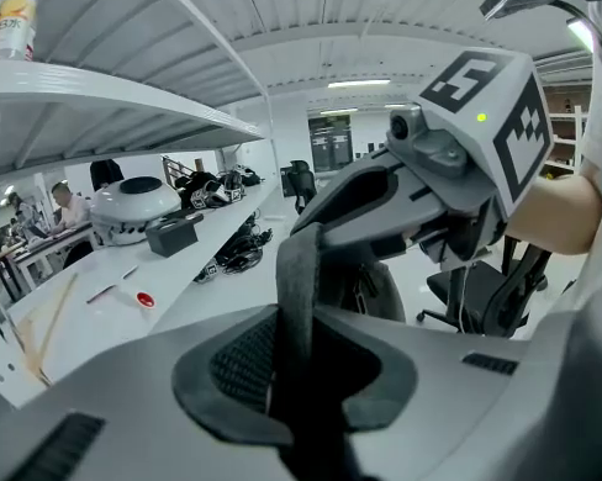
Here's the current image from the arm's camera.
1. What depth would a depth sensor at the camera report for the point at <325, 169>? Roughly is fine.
6.1 meters
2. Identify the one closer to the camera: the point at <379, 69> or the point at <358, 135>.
The point at <379, 69>
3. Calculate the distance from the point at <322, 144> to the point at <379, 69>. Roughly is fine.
3.1 meters
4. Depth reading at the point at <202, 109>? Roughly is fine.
0.5 meters
